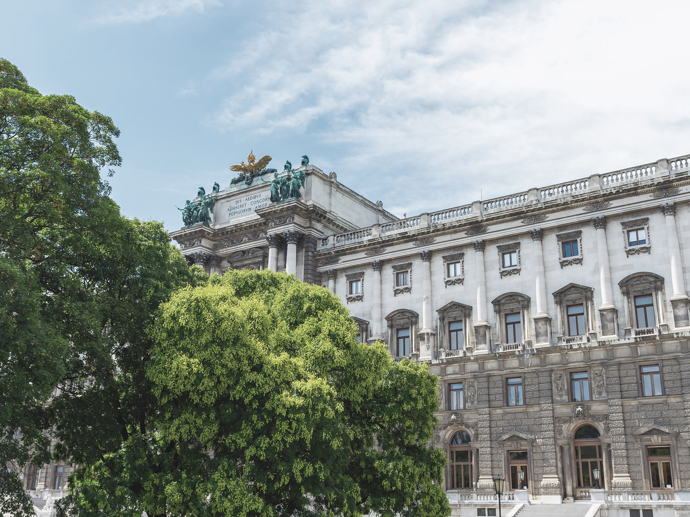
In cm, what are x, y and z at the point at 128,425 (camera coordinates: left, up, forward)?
(875, -676, 2757)

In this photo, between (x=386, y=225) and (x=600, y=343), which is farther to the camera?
(x=386, y=225)

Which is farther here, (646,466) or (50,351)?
(646,466)

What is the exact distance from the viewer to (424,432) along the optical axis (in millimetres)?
29396

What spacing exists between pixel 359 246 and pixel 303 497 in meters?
29.3

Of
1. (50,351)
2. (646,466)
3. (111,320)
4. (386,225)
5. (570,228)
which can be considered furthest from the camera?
(386,225)

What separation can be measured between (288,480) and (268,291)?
11.5m

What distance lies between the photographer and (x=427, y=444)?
43.2m

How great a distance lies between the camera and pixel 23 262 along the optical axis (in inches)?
920

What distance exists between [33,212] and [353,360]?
13.3 m

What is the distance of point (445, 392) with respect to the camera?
44605 millimetres

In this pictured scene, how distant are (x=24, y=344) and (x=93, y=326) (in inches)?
122

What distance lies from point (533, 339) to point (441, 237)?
1026cm

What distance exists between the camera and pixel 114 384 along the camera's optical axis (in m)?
25.5

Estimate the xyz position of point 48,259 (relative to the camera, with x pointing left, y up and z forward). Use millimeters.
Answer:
(10991, -36, 25253)

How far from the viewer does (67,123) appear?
997 inches

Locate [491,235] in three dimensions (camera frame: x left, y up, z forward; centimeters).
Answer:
(-993, 157, 4616)

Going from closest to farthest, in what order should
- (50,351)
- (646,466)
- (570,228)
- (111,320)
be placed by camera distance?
1. (50,351)
2. (111,320)
3. (646,466)
4. (570,228)

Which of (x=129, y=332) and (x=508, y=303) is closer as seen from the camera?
(x=129, y=332)

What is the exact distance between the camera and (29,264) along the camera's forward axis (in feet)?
80.7

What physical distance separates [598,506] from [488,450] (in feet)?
26.7

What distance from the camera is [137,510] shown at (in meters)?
23.6

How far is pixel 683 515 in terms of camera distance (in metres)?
32.4
